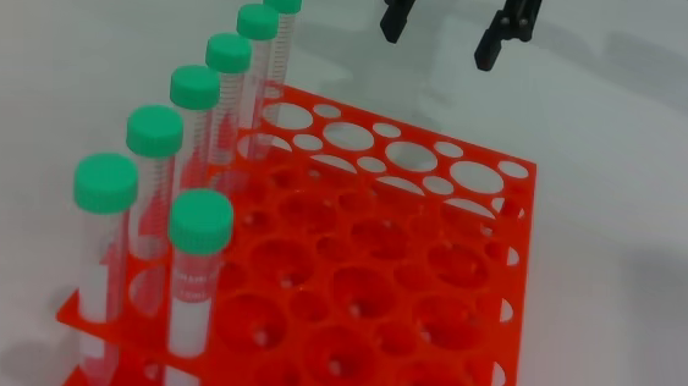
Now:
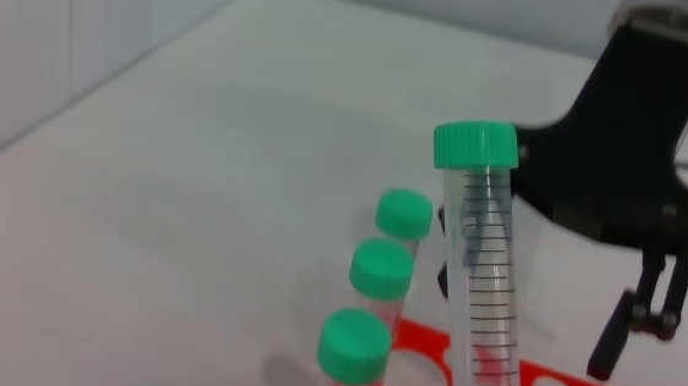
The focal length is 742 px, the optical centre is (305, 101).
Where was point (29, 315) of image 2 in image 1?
[18, 91]
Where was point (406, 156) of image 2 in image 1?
[328, 11]
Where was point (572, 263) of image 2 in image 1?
[446, 84]
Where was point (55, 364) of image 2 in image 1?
[37, 120]
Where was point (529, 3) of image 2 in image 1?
out of view
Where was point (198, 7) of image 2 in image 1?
out of view
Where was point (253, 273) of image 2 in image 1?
hidden
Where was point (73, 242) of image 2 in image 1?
[51, 50]
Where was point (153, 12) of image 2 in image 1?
out of view
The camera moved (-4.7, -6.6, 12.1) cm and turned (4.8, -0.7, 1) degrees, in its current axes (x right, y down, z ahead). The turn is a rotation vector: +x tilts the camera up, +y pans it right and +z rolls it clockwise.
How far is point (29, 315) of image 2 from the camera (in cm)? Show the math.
Same point in image 1: (18, 91)
Lens distortion: small
Corrected for the turn = (18, 91) rotated by (-4.8, 0.7, -1) degrees = (28, 158)
Disparity in y = 158 - 315 = -157 px
Pixels from centre = 158 - 101 = 57 px
Depth = (focal length * move down - pixels from centre * move ahead) / disparity = (742 * (-6.6) - 57 * 12.1) / (-157) = (-4897.2 - 689.7) / (-157) = -5586.9 / (-157) = 35.6 cm
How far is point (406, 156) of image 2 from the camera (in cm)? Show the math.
Same point in image 1: (328, 11)
Lens distortion: small
Corrected for the turn = (328, 11) rotated by (-4.8, 0.7, -1) degrees = (336, 73)
Disparity in y = 73 - 156 = -83 px
Pixels from centre = 73 - 101 = -28 px
Depth = (focal length * move down - pixels from centre * move ahead) / disparity = (742 * (-6.6) - (-28) * 12.1) / (-83) = (-4897.2 - (-338.8)) / (-83) = -4558.4 / (-83) = 54.9 cm
